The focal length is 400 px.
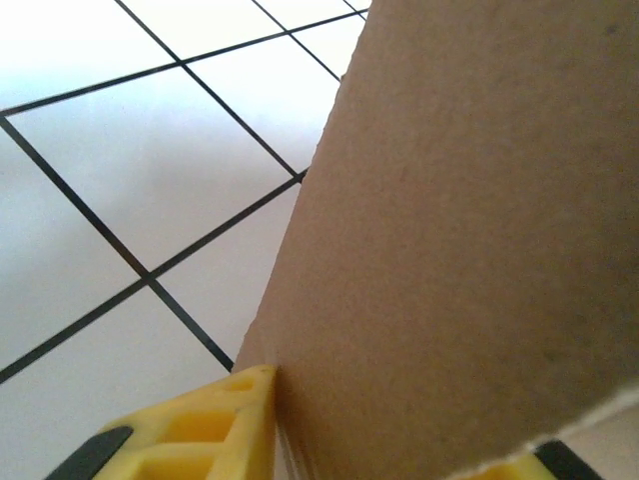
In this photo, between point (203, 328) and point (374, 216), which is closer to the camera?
point (374, 216)

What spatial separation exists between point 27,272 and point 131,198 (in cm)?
5.1

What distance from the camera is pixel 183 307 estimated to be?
0.16 meters

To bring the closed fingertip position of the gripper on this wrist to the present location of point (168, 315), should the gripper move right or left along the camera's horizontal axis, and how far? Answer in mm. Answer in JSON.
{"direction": "left", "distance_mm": 62}

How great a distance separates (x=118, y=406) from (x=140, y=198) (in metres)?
0.09

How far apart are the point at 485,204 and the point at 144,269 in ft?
0.49

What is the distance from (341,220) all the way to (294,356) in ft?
0.12

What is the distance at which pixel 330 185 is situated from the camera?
0.266 ft

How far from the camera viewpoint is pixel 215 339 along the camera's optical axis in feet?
0.53

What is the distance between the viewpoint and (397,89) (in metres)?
0.06

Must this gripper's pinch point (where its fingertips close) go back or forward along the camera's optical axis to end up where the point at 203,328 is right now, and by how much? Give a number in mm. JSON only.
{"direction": "forward", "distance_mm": 68}

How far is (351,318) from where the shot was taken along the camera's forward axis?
0.07m

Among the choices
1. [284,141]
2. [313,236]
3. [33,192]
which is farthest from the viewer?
[284,141]

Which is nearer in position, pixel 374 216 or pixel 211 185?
pixel 374 216

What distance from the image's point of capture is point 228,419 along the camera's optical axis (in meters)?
0.07

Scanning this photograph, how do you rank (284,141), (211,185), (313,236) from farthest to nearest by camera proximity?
(284,141)
(211,185)
(313,236)

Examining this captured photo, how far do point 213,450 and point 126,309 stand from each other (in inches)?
4.39

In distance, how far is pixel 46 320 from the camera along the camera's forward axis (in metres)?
0.14

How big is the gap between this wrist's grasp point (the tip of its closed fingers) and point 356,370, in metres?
0.03

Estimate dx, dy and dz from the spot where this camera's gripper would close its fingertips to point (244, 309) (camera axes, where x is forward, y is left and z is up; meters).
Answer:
(0.079, 0.034, 0.005)

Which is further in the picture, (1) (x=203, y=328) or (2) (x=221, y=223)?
(2) (x=221, y=223)

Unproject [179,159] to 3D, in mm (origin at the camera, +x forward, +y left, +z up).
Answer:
(199, 70, 42)

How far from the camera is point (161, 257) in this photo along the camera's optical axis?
0.17m

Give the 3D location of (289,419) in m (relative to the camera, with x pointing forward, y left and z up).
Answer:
(0.091, 0.007, -0.041)

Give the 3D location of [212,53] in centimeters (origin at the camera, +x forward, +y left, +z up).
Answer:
(25.0, 6.7, 12.0)

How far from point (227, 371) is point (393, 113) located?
0.13 metres

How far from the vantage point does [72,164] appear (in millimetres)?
174
